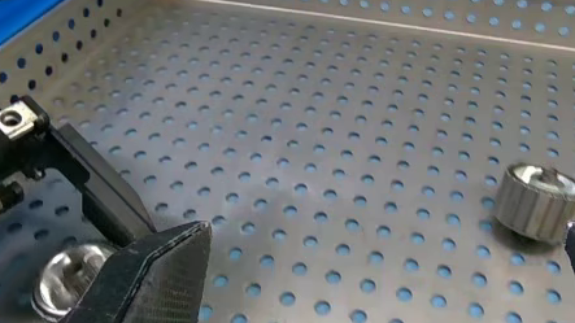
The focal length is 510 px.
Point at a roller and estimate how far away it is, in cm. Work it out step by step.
Position in the image: (539, 199)
Endpoints: (523, 236), (556, 170)
Size in the image = sqrt((556 - 523)^2 + (236 - 170)^2) = 74 px
True size: about 3.3 cm
Distance = focal length * true size / size in the image = 510 * 3.3 / 74 = 22.7 cm
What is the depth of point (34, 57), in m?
0.295
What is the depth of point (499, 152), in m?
0.267
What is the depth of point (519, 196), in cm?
22.3
